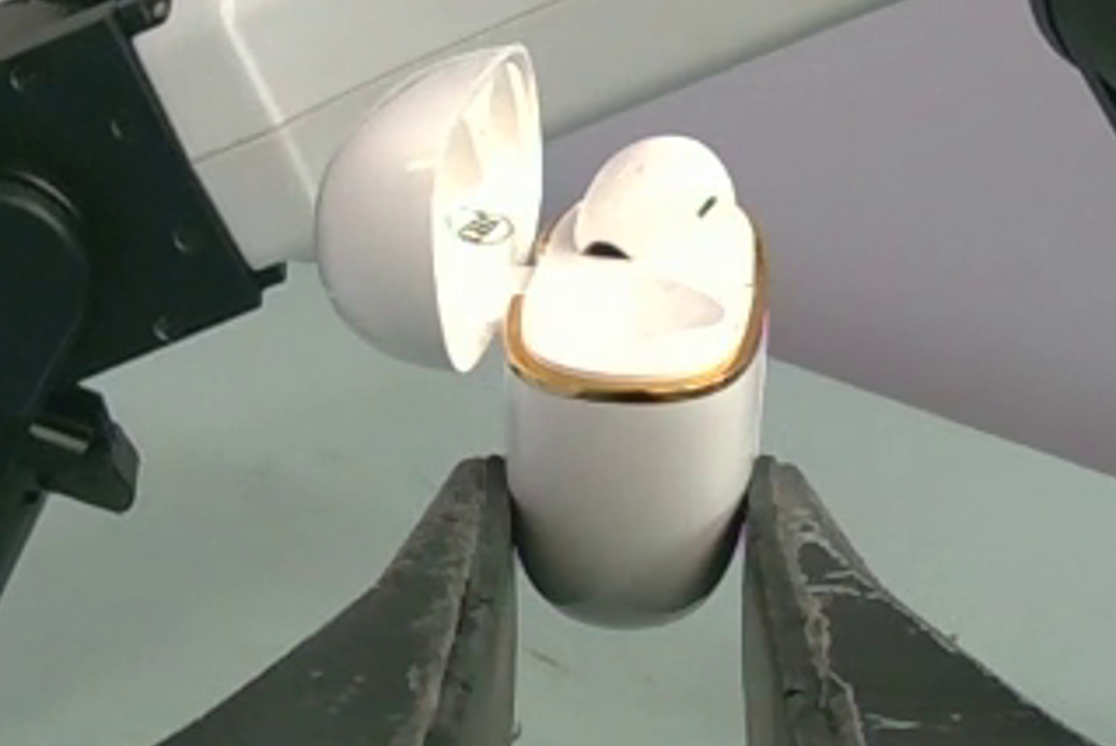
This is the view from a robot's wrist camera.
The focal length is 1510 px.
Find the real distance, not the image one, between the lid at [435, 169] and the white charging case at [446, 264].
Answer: 0.008 m
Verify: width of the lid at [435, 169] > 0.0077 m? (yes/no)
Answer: Yes
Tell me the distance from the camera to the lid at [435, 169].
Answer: 0.123 m
